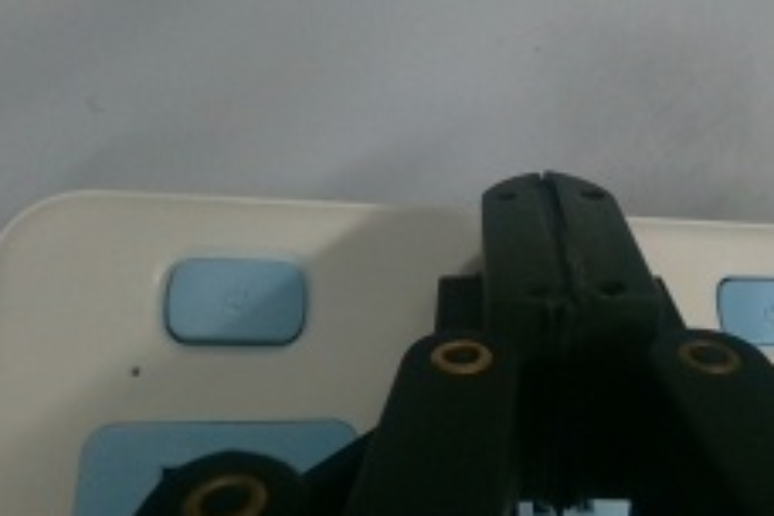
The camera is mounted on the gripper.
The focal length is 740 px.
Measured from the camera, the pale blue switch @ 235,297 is 4.0 inches away.
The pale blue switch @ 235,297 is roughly 0.5 inches across.
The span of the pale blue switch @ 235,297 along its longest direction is 0.7 inches.
